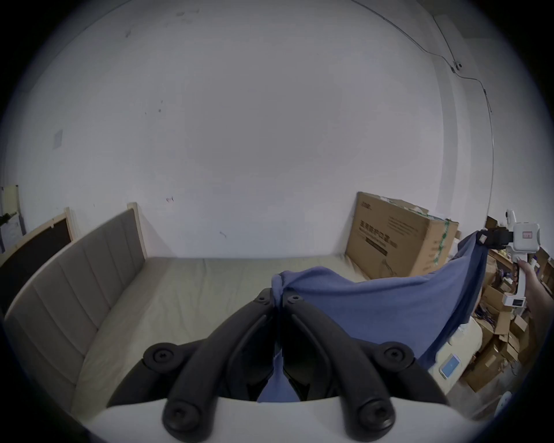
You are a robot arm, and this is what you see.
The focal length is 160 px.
Prompt: Please report how much more distance separates the camera from the spot at pixel (x=396, y=178) than from the spot at pixel (x=214, y=102).
Response: approximately 40.4 centimetres

Prompt: Compute the depth of the spot at pixel (x=399, y=259) in camera coordinates.
Response: approximately 72.4 centimetres

Prompt: Say the depth of the spot at pixel (x=174, y=225).
Response: approximately 91.5 centimetres

